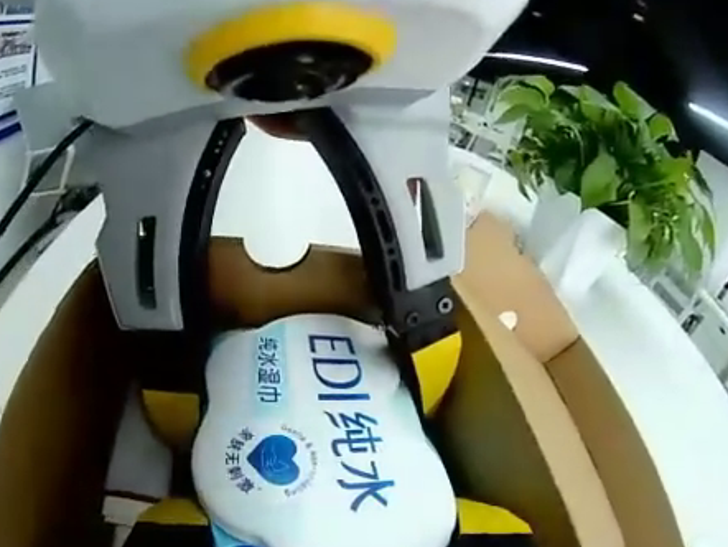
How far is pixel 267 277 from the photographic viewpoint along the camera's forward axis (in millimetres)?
147

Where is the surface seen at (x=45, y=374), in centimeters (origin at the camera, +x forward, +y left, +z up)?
(6.7, 9.4, -2.5)

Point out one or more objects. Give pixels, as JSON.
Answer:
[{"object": "open shoe box", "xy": [541, 409]}]

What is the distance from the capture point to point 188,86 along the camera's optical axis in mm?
47

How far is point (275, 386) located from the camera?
105 millimetres

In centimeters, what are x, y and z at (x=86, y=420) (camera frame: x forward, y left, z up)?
(8.8, 10.1, -4.9)

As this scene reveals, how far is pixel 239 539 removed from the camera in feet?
0.211

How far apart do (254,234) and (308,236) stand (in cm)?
5.5

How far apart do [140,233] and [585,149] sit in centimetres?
47.0

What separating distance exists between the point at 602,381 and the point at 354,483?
0.702 ft

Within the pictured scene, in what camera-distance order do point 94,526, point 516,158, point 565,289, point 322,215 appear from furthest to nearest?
point 516,158 > point 565,289 > point 322,215 > point 94,526

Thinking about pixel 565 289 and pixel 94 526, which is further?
pixel 565 289

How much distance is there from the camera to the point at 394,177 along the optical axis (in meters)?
0.094

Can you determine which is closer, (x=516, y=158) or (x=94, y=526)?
(x=94, y=526)

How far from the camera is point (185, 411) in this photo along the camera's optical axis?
97 millimetres

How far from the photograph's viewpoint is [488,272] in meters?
0.181

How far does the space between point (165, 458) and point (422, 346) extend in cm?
10.8

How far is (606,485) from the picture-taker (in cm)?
15.5
